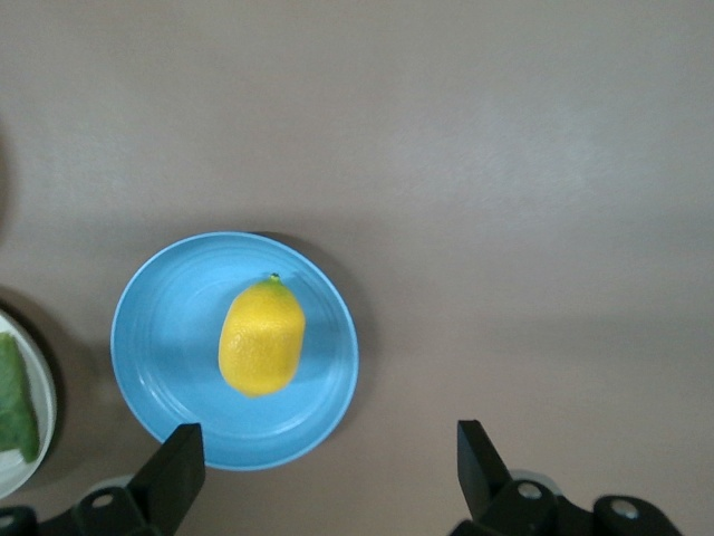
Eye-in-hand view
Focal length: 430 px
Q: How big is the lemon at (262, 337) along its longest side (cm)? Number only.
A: 9.1
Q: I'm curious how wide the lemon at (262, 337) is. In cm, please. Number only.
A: 5.8
